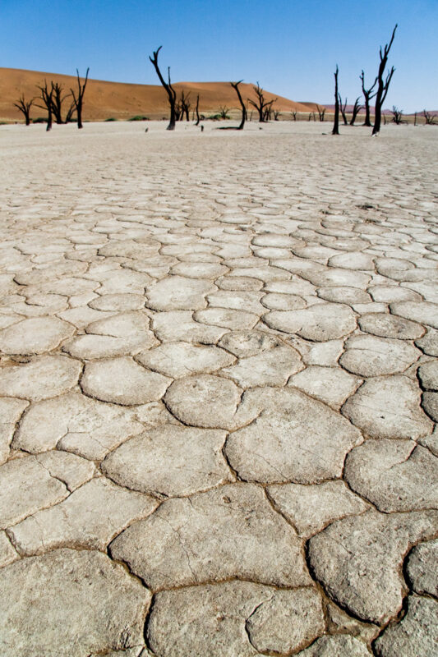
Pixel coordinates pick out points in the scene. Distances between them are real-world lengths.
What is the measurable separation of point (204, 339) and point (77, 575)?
126 centimetres

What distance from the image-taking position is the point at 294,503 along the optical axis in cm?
135

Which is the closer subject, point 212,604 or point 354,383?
point 212,604

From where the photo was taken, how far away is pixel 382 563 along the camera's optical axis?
117 cm

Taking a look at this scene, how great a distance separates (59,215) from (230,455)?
12.8 ft

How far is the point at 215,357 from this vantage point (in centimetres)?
211

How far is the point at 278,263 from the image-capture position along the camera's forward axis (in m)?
3.31

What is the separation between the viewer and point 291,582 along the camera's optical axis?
1.13m

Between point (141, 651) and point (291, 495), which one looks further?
point (291, 495)

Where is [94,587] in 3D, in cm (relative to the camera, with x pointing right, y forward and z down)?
(-29, 112, 60)

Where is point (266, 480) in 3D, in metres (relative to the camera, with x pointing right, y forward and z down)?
(0.14, 1.43, 0.45)

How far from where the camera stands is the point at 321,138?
58.6ft

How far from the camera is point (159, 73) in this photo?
2178cm

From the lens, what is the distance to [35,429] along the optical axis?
5.40 ft

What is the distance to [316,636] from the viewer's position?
1009mm

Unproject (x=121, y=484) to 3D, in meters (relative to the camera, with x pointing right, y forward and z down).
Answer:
(-0.28, 1.42, 0.45)

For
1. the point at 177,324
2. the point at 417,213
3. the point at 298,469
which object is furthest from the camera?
the point at 417,213

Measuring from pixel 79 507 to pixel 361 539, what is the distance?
752 millimetres

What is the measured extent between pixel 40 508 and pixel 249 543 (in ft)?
1.89

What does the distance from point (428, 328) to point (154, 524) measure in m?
1.67

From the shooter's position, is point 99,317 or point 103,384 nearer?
point 103,384

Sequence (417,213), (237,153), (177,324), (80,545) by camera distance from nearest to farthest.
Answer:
(80,545), (177,324), (417,213), (237,153)

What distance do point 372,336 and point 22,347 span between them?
1600 mm
